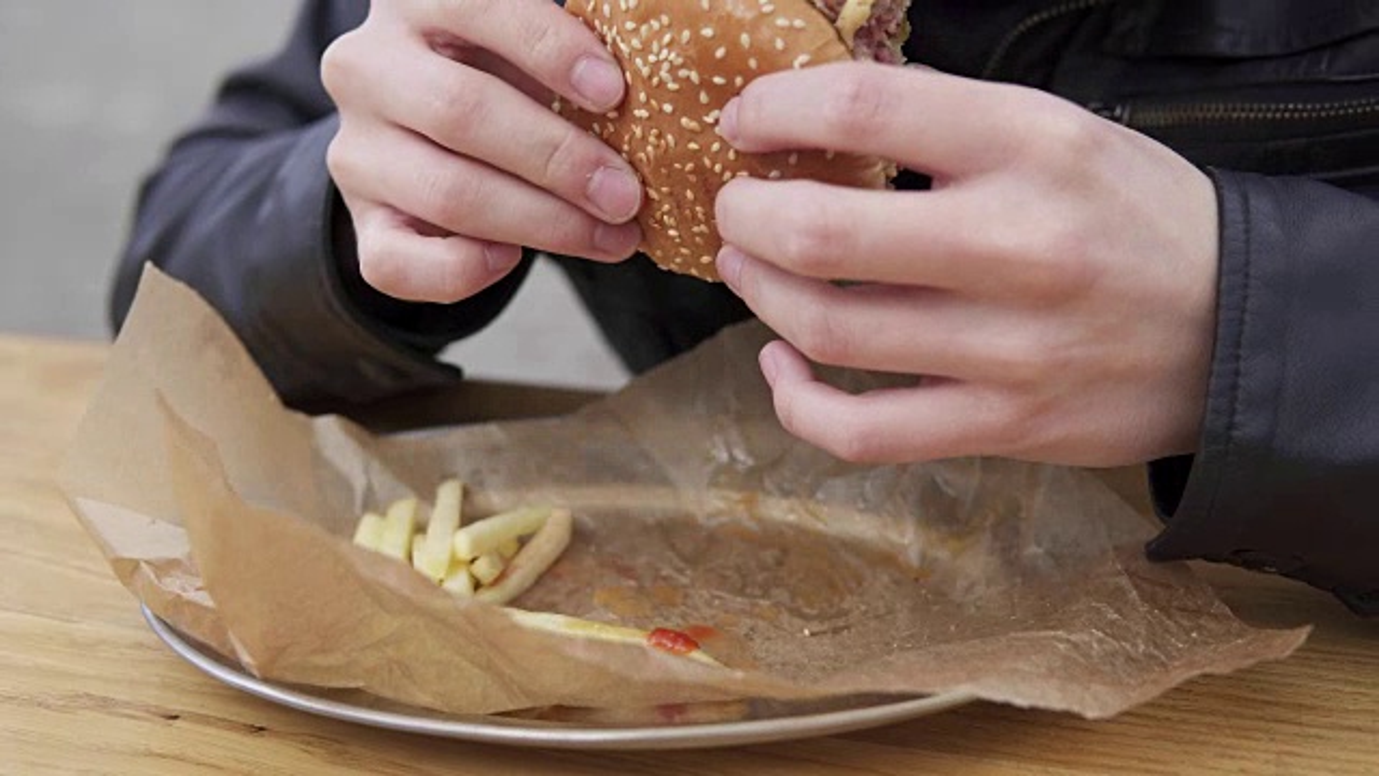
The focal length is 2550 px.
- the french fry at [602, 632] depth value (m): 0.68
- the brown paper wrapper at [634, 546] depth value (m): 0.80
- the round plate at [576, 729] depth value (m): 0.64
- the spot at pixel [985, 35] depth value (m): 0.84
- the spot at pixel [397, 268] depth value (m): 0.74
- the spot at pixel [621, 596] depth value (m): 0.76
